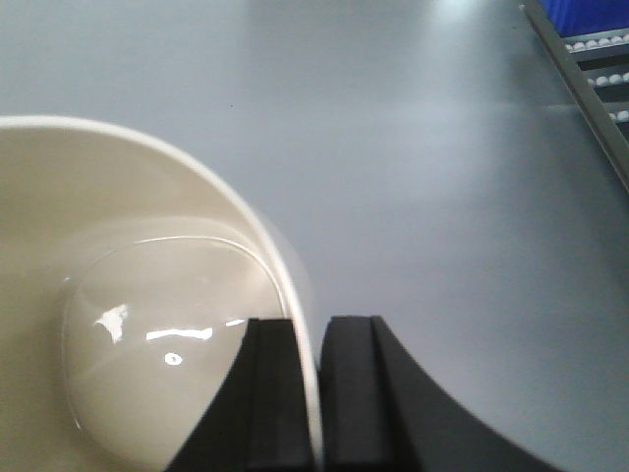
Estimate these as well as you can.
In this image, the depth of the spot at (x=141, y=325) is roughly 17.1 cm.
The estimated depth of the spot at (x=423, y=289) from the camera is 118.6 cm.
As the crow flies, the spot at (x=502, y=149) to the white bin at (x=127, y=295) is 149.5 cm.
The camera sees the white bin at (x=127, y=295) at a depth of 17.0 cm.
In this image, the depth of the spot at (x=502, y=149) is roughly 149.7 cm.
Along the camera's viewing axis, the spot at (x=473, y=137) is 154.0 cm out.
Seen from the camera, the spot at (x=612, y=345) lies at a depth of 106.8 cm.
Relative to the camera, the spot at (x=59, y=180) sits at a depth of 14.0 cm.
